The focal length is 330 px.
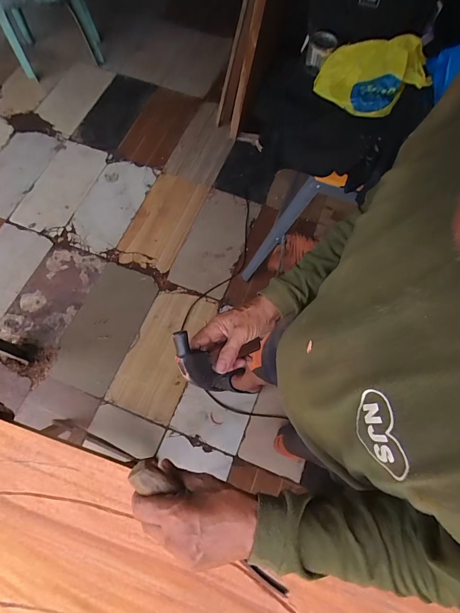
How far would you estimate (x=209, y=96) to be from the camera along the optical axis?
1991 mm

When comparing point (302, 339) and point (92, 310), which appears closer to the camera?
point (302, 339)

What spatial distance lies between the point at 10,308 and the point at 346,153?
1.532 meters

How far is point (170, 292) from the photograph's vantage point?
158.7cm

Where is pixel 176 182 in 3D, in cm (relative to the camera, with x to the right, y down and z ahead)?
(-29.7, -68.8, 182.1)

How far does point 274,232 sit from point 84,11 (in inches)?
67.45

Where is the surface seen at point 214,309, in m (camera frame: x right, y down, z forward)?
(-0.075, 0.012, 1.558)

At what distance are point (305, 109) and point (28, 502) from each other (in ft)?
3.259

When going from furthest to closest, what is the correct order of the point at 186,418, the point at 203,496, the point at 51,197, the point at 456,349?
the point at 51,197 > the point at 186,418 > the point at 203,496 > the point at 456,349

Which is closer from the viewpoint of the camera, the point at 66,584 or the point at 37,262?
the point at 66,584

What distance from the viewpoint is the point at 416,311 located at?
0.245 m

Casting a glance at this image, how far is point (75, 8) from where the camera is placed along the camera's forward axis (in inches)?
69.28

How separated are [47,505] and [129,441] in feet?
3.010

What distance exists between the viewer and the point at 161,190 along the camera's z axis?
179.3 cm

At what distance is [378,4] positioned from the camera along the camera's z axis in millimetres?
707

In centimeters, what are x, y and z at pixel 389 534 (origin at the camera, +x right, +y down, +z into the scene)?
(16.5, 23.6, 34.0)

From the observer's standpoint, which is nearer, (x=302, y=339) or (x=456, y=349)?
(x=456, y=349)

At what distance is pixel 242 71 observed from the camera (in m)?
1.504

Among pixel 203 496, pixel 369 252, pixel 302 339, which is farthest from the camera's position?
pixel 302 339

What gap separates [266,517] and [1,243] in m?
1.804

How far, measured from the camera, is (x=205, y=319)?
1.536 metres

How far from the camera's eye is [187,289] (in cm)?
158.8

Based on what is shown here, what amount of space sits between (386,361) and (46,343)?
1.562 metres
